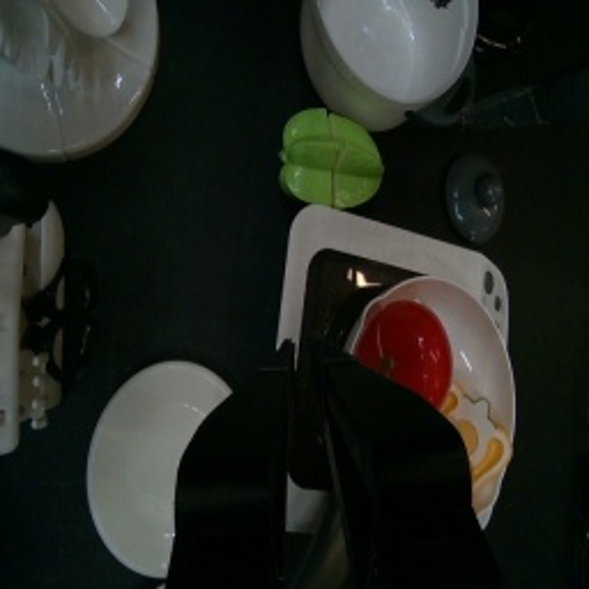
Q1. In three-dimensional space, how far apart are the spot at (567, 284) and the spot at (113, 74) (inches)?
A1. 14.8 in

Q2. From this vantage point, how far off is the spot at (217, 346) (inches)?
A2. 9.4 in

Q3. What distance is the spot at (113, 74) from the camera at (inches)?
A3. 8.8 in

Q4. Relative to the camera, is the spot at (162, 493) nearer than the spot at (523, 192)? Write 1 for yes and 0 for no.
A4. 1

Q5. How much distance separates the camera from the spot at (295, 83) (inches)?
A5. 10.2 in

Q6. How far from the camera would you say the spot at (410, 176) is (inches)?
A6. 11.0 in

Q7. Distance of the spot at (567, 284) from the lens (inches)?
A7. 12.3 in

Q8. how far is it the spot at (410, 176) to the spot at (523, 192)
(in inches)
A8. 4.3 in

